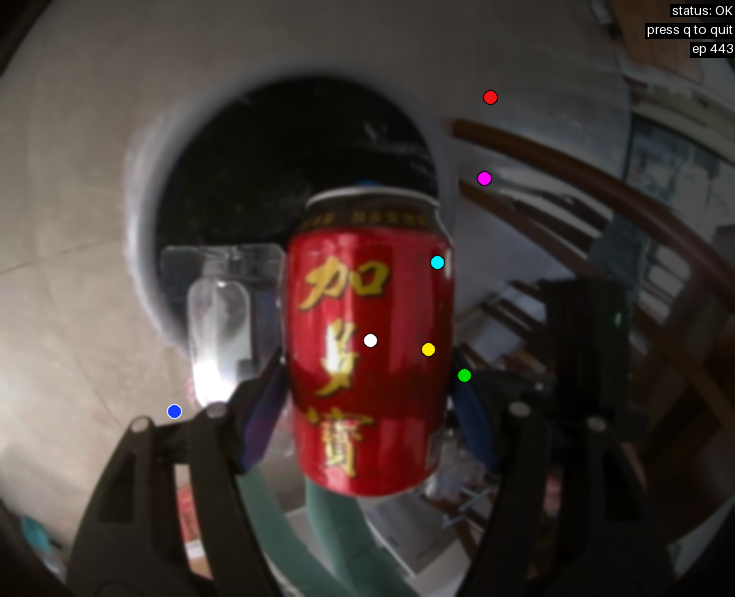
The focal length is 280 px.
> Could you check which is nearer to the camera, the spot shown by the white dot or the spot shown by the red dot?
The spot shown by the white dot.
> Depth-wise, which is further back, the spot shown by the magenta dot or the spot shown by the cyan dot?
The spot shown by the magenta dot.
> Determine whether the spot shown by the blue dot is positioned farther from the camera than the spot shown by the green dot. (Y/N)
Y.
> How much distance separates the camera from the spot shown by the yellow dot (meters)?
0.089 m.
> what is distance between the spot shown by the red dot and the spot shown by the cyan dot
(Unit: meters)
0.612 m.
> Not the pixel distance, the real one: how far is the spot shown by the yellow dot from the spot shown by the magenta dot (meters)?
0.635 m.
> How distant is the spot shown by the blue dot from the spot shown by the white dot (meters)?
0.530 m.
